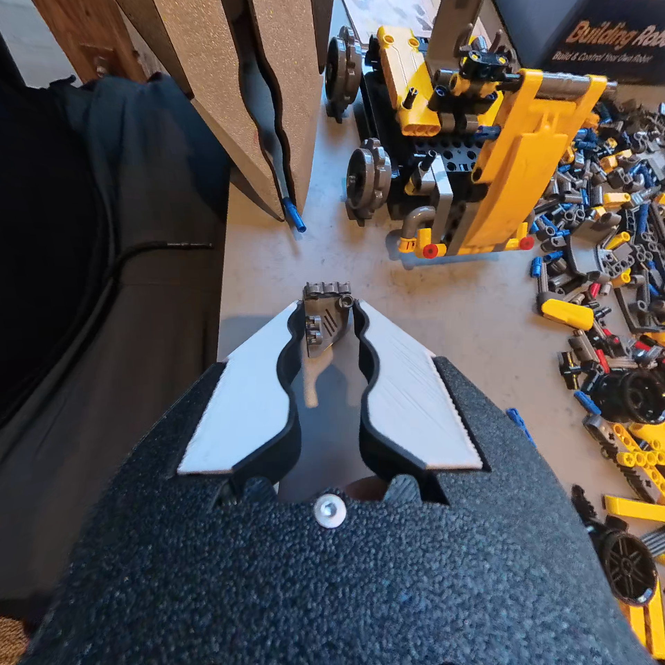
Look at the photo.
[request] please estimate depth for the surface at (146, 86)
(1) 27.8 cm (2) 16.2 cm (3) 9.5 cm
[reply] 1
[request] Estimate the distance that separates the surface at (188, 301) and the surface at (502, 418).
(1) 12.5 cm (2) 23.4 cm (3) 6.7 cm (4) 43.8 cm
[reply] 2
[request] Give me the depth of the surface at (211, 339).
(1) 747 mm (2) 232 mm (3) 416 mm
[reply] 2
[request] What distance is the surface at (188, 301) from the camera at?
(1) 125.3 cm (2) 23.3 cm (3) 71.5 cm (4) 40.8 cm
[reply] 2
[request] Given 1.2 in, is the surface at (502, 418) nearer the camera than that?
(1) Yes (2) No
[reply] 2
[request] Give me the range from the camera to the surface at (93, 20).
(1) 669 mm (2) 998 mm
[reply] 1
